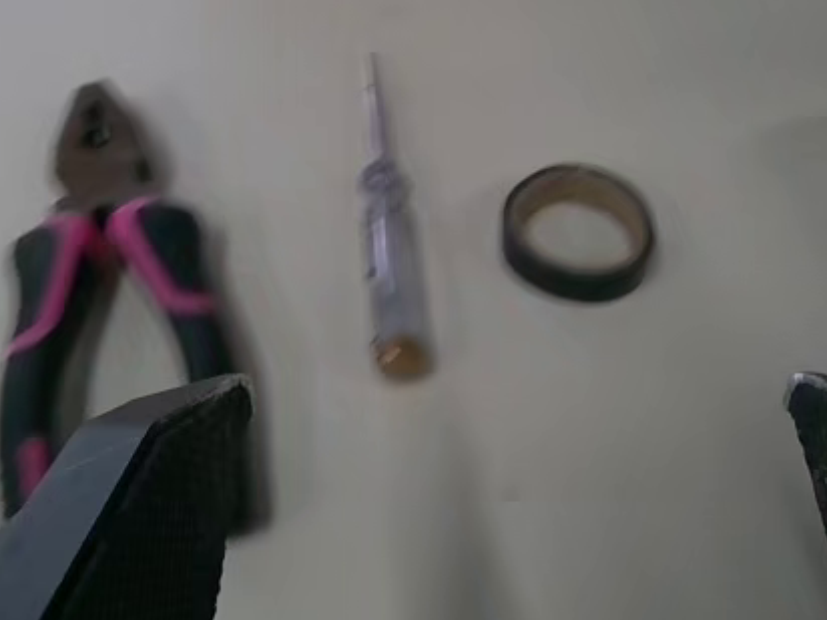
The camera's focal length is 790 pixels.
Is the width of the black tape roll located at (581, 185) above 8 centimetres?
No
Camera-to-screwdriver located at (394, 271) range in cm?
20.6 centimetres
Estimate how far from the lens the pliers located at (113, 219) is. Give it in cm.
20.8 centimetres
